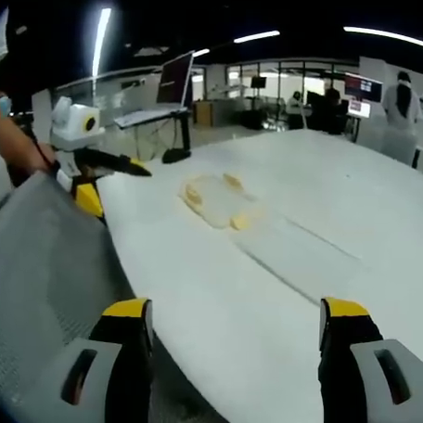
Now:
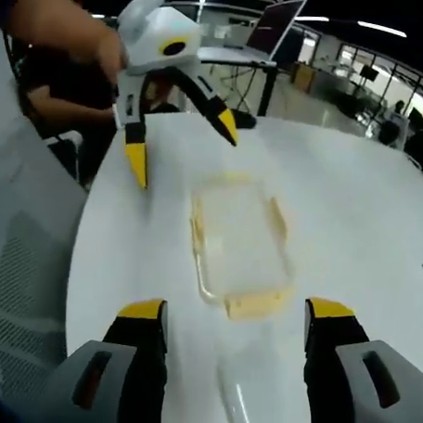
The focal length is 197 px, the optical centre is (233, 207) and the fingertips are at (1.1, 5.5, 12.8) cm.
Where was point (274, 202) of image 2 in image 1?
[229, 176]
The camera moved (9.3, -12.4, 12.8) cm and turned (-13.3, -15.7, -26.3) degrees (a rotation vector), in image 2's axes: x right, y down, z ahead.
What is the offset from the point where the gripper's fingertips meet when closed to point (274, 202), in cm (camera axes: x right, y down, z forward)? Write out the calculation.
In image 1: (229, 176)
Lens distortion: small
Corrected for the turn = (229, 176) rotated by (13.3, 15.7, 26.3) degrees = (311, 140)
Parallax in y = 140 - 202 = -62 px
Pixels from centre = 140 - 207 = -67 px
Depth = (focal length * move down - pixels from centre * move ahead) / parallax = (197 * (-12.4) - (-67) * 12.8) / (-62) = (-2442.8 - (-857.6)) / (-62) = -1585.2 / (-62) = 25.6 cm
Right of the camera = (x - centre x) * depth / focal length = (274 - 233) * 25.6 / 197 = 5.3 cm
Down from the camera = (y - centre y) * depth / focal length = (202 - 207) * 25.6 / 197 = -0.6 cm
Offset = (right, down, depth) - fingertips = (5.3, -0.6, 25.6) - (1.1, 5.5, 12.8) = (4.2, -6.1, 12.8) cm
Between the fingers? no
